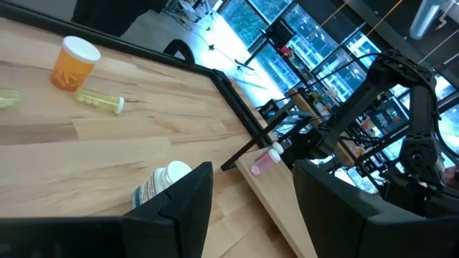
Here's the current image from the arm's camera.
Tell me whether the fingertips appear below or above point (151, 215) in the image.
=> above
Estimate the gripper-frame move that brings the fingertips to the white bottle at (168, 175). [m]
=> 0.081 m left; 0.078 m down; 0.128 m forward
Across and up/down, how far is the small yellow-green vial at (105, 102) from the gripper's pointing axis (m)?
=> 0.204 m left; 0.024 m down
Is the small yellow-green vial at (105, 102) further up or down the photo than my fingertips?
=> up
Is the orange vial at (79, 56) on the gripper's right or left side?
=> left
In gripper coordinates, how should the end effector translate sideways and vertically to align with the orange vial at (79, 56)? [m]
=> 0.211 m left; 0.044 m up
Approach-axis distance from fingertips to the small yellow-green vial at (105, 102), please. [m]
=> 0.249 m
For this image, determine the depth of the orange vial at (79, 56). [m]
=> 0.301 m
